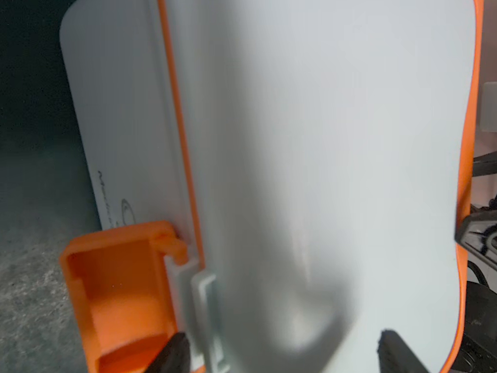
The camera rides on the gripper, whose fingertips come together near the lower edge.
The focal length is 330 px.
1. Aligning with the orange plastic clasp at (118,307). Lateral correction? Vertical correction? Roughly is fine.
left 5 cm, up 0 cm
